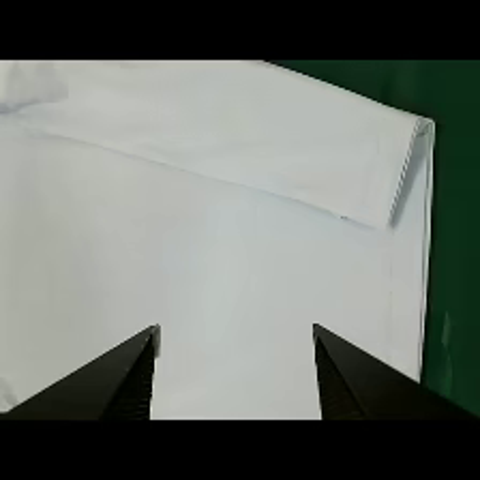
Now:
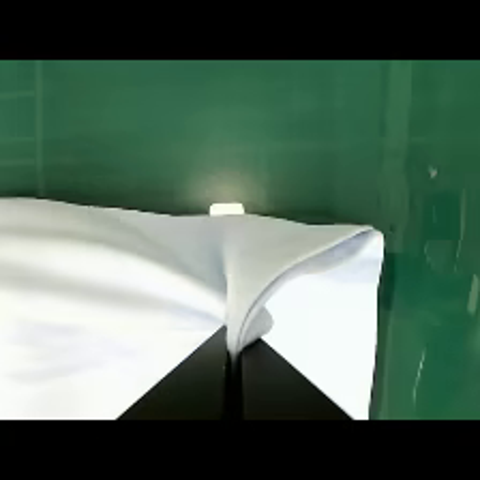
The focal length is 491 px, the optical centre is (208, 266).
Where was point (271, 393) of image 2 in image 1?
on the gripper
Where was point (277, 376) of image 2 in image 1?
on the gripper
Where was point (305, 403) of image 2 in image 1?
on the gripper
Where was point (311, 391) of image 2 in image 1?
on the gripper
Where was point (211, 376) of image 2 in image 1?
on the gripper
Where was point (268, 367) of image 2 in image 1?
on the gripper
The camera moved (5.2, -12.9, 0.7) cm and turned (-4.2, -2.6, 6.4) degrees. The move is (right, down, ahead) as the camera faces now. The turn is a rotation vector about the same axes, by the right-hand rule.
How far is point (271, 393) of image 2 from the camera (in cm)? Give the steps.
Match in image 1: it moves with the camera, so can't triangulate
Depth ≈ 11.4 cm
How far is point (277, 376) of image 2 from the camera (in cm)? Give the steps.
Match in image 1: it moves with the camera, so can't triangulate
Depth ≈ 12.4 cm
